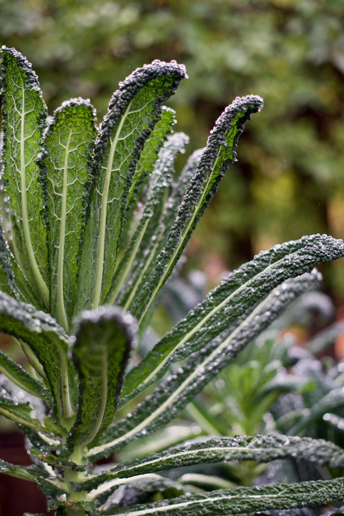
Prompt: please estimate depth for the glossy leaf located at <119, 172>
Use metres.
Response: 0.486 m from the camera.

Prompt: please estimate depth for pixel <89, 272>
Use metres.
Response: 0.503 m from the camera.

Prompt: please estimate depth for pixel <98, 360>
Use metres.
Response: 0.400 m from the camera.

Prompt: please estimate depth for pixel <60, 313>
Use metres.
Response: 0.500 m from the camera.

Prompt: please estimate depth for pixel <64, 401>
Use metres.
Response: 0.491 m from the camera.

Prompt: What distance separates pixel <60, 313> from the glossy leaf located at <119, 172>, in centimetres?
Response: 13.3 cm or so.

